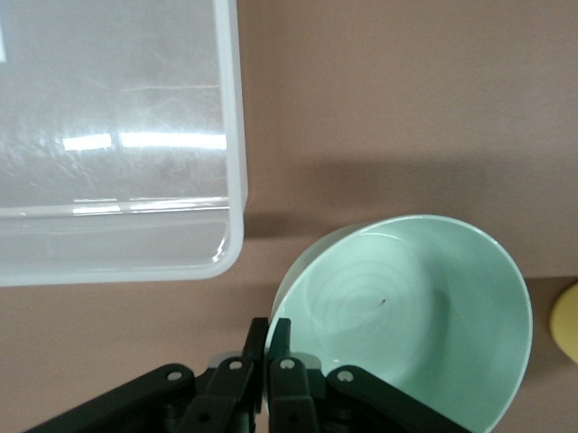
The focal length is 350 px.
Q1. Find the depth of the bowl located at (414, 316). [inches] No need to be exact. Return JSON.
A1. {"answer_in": 7}

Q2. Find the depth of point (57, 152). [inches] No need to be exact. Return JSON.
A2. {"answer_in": 8}

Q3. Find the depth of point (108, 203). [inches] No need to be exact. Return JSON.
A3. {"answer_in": 8}

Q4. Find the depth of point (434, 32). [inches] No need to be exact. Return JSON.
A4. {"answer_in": 8}

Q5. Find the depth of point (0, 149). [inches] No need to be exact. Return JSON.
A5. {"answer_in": 8}

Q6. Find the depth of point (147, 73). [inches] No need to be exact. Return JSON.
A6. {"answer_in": 8}

